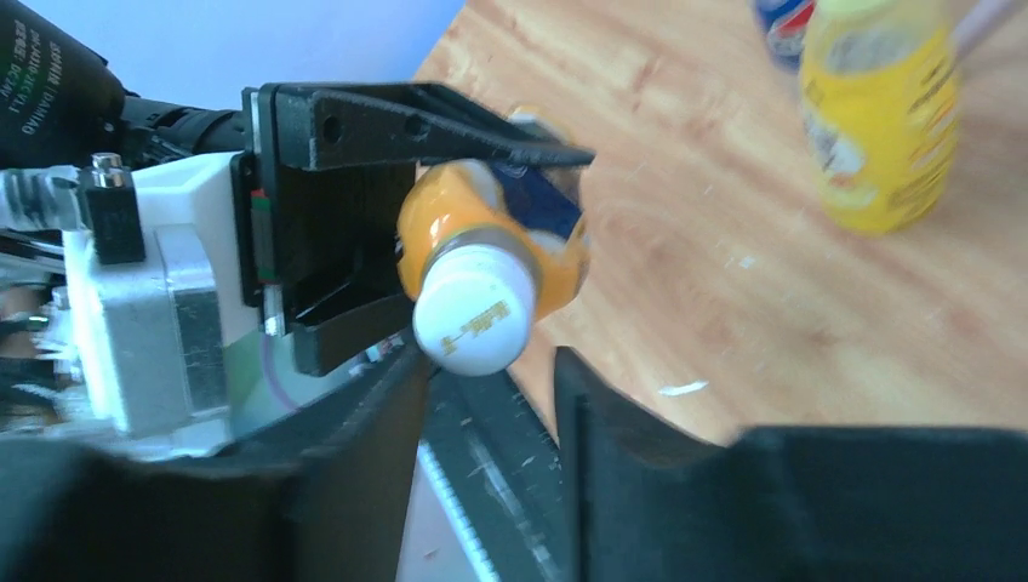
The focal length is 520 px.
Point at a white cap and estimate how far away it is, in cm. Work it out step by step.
Location: (477, 300)
Edge pixels: (455, 372), (496, 248)
Apparent span = √((496 - 455)² + (372 - 248)²) = 131 px
True span ≈ 3.4 cm
Distance = focal length × true span / apparent span = 520 × 3.4 / 131 = 13.5 cm
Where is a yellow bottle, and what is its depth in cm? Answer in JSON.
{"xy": [875, 69], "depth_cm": 21.2}
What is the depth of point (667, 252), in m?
0.431
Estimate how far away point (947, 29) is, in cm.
21.1
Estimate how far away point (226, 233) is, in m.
0.154
